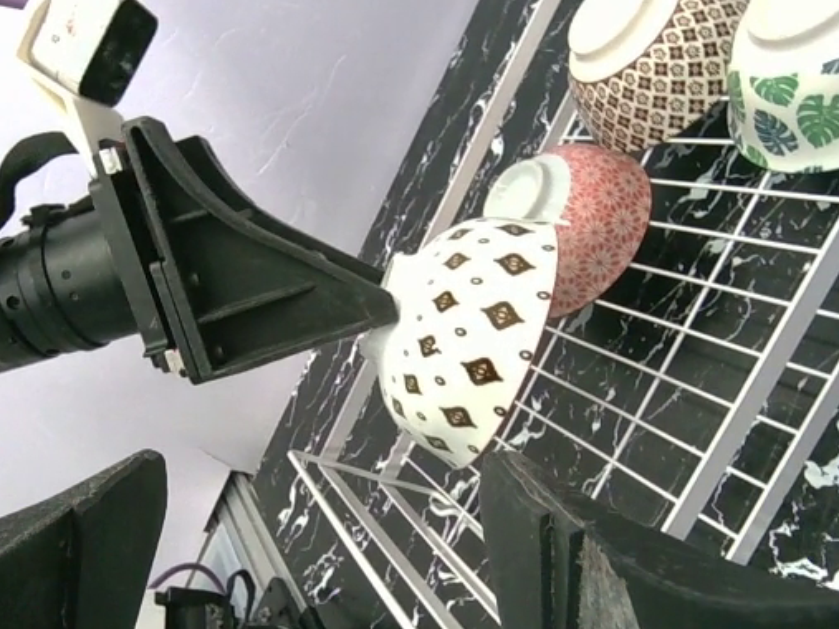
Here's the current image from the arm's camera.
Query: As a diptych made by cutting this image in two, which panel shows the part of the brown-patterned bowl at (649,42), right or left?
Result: right
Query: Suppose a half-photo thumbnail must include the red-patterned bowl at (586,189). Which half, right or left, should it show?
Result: right
